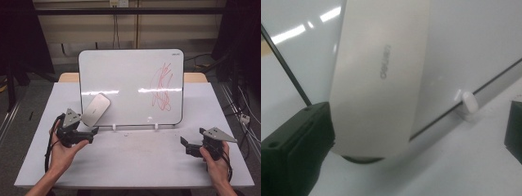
Query: Estimate how far from the lens point <358, 177> is. Round it. Write numbers in words.
Result: eight inches
Query: Can you tell how far point <432, 116> is from the camera? Round it. Write numbers in words.
Result: seven inches
Query: What's the depth to the eraser seen at <381, 70>? Round it. Write numbers in words.
Result: five inches
